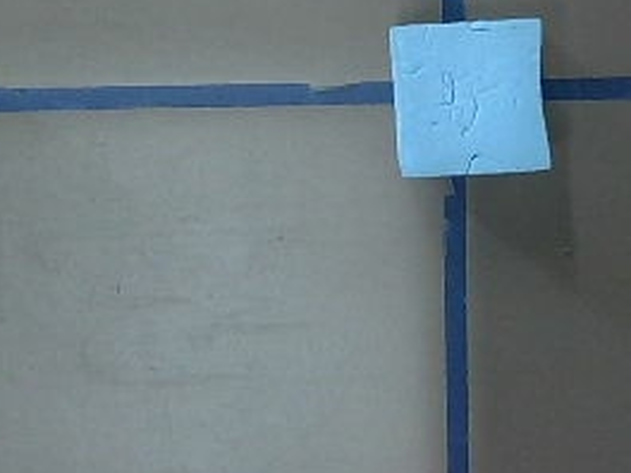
> Is the point at column 567, row 8 out past 96 centimeters from the camera? Answer yes or no.
No.
> Let me know the depth of the point at column 280, row 53. Reply in plain English.
The camera is 48.4 centimeters from the point at column 280, row 53.
> How far back from the lens is the point at column 338, row 412? Reply in plain English.
The point at column 338, row 412 sits about 51.2 centimeters away.
> Distance of the point at column 103, row 469 from the lens? Reply in plain English.
That's 52.5 centimeters.
> How far back from the lens is the point at column 333, row 457? Reply in plain English.
Somewhere near 51.6 centimeters.
